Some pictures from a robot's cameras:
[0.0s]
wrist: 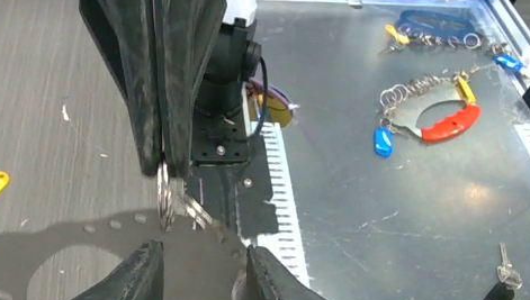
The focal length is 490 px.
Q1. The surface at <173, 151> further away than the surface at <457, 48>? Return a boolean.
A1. false

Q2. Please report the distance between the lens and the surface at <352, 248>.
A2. 0.548 m or so.

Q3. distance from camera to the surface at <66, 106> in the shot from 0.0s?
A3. Approximately 0.619 m.

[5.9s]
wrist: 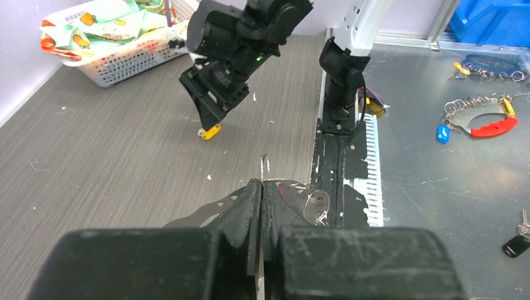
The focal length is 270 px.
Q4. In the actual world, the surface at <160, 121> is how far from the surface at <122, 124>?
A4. About 0.087 m.

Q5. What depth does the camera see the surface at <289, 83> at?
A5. Maybe 0.671 m.

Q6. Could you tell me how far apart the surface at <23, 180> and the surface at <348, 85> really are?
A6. 0.663 m

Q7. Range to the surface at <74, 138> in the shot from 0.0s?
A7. The surface at <74, 138> in the shot from 0.0s sits about 0.586 m away.

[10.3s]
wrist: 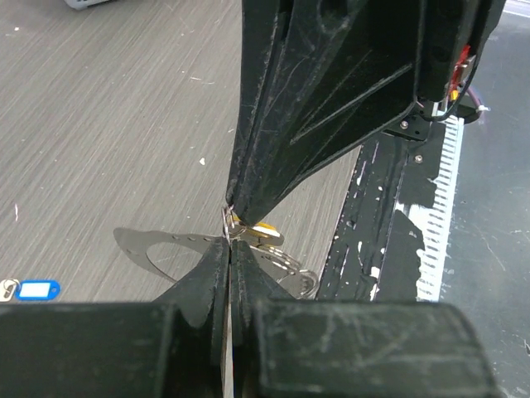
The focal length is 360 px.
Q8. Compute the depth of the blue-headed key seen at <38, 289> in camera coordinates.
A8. About 0.373 m.

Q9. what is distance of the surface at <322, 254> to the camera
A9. 0.427 m, roughly.

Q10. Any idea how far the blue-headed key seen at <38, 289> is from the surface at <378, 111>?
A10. It comes to 0.397 m.

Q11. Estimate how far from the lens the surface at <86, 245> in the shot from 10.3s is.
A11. 0.406 m from the camera.

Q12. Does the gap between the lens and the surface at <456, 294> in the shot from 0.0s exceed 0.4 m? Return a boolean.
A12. true

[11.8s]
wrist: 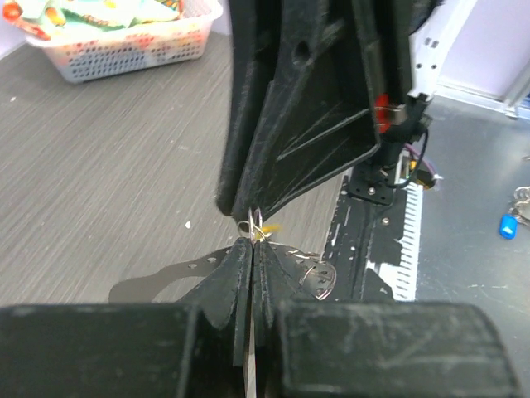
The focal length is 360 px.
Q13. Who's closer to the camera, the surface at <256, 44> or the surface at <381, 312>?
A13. That's the surface at <381, 312>.

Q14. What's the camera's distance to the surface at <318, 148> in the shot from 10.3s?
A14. About 0.140 m.

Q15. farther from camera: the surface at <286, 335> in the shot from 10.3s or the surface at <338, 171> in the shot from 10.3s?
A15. That would be the surface at <338, 171> in the shot from 10.3s.

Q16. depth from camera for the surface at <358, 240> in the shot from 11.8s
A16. Maybe 0.518 m.

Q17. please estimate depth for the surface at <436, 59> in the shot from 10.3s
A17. It's about 0.119 m away.

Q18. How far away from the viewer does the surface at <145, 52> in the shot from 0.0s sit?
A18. Estimated at 0.125 m.

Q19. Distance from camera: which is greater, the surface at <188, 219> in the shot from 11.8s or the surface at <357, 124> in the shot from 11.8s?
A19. The surface at <188, 219> in the shot from 11.8s is further.

